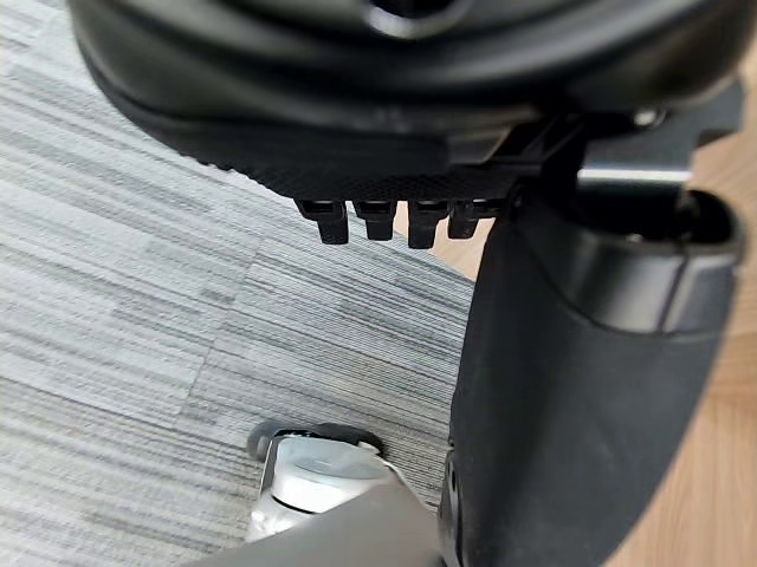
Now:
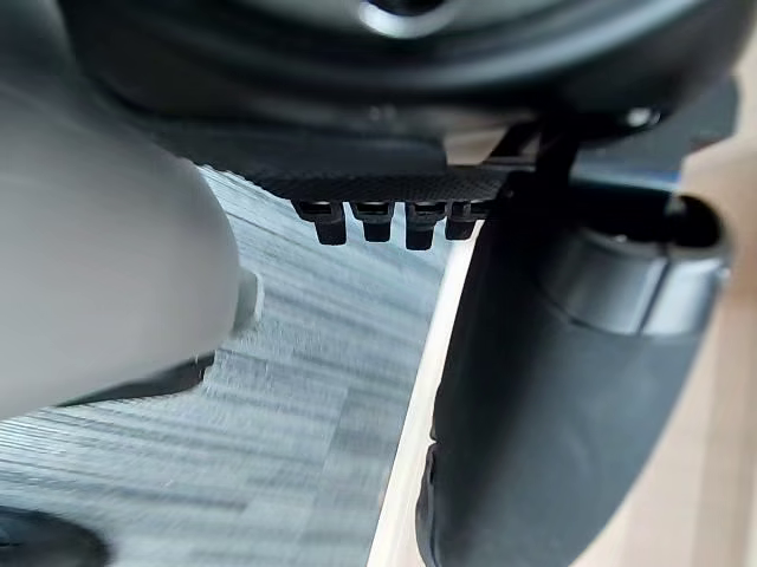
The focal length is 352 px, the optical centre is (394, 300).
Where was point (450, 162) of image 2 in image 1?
on the gripper
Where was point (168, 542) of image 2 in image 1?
out of view
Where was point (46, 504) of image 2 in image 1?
out of view
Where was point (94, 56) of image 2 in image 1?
on the gripper
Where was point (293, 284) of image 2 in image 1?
[423, 415]
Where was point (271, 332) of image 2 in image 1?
[407, 465]
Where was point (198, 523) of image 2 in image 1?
out of view
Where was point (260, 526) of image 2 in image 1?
out of view
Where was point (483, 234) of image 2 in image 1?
on the gripper
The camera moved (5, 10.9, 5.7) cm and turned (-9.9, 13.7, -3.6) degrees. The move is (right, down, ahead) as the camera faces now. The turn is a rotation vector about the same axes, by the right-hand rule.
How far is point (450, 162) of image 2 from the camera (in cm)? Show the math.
Same point in image 1: it moves with the camera, so can't triangulate
Depth: about 5.6 cm
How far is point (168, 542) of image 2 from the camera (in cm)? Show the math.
Same point in image 1: out of view, so can't triangulate
Depth: about 44.0 cm
